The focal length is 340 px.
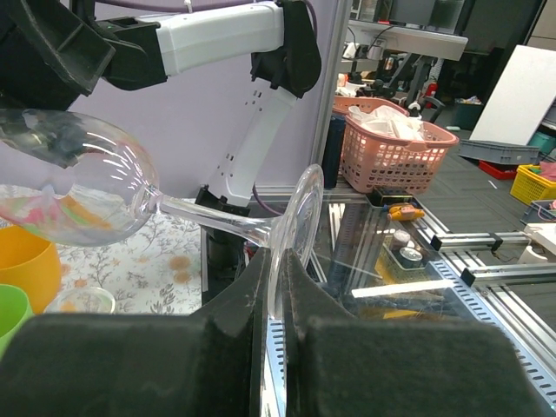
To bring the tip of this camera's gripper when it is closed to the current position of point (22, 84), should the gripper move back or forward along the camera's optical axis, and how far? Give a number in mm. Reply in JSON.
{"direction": "forward", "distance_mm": 80}

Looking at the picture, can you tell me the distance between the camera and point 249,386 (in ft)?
0.199

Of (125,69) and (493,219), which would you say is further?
(493,219)

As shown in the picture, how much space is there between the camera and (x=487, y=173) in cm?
360.3

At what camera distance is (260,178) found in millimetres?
912

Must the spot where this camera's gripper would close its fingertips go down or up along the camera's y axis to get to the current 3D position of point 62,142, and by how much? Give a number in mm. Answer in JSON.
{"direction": "up", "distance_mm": 51}

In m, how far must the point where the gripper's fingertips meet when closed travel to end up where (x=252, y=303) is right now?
0.064

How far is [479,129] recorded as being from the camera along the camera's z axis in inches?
162.69

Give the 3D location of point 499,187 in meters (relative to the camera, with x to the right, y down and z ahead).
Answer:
(2.151, -0.254, 3.281)

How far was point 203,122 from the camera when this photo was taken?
0.798m

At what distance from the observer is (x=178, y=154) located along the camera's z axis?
2.712 ft

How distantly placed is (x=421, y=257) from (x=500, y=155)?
3619mm

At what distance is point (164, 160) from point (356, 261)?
0.515 m

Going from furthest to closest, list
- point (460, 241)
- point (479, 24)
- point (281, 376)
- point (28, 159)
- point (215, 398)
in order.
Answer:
1. point (479, 24)
2. point (460, 241)
3. point (281, 376)
4. point (28, 159)
5. point (215, 398)

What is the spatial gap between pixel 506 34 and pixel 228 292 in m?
5.380

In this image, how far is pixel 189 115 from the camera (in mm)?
781

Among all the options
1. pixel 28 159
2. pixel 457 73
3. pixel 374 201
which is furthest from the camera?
pixel 457 73

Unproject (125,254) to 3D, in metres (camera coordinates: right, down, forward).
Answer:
(-0.291, 0.077, 0.633)

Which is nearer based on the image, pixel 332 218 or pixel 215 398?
pixel 215 398

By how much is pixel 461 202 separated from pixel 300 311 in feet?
10.622

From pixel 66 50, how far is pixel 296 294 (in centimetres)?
21.1

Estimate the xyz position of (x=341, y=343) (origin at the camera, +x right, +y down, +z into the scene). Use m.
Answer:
(0.006, 0.012, 0.032)

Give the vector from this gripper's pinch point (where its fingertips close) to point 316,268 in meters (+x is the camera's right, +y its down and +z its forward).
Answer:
(0.075, 0.089, 0.511)

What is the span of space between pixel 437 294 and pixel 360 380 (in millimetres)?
681

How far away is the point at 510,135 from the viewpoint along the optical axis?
3805 millimetres

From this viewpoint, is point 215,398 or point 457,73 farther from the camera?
point 457,73

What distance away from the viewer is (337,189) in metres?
0.948
